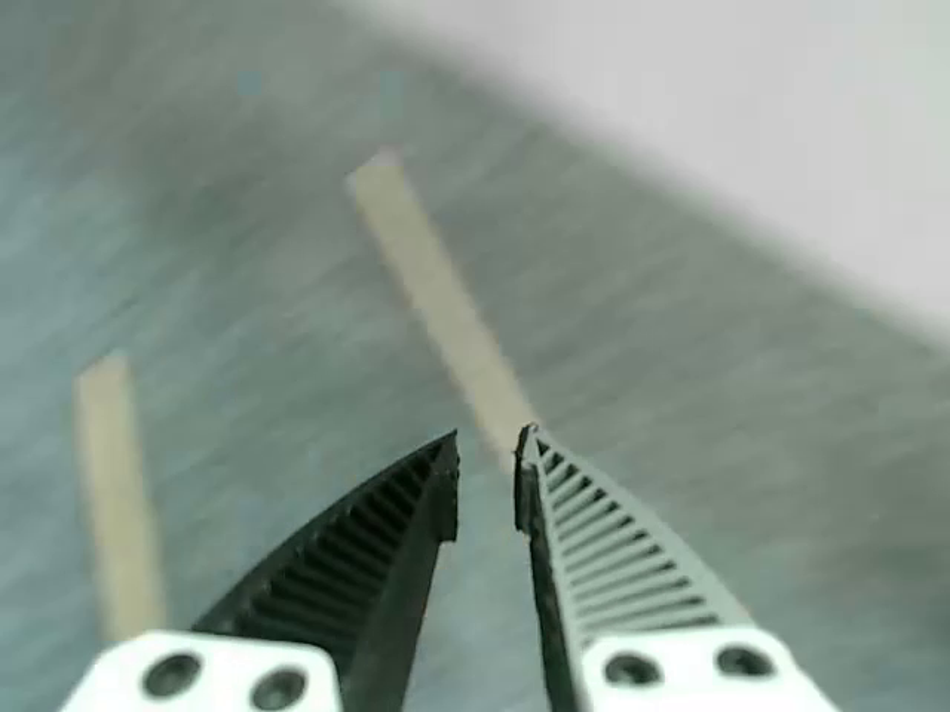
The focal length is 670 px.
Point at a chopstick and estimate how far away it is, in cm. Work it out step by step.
Position in the image: (438, 297)
Edges: (422, 324), (471, 298)
Span in pixels = sqrt((471 - 422)^2 + (324 - 298)^2) = 55 px
Physical span ≈ 1.9 cm
Depth = focal length * physical span / span in pixels = 670 * 1.9 / 55 = 23.1 cm
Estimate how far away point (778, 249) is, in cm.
24.3
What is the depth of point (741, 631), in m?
0.078
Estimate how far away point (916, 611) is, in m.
0.185
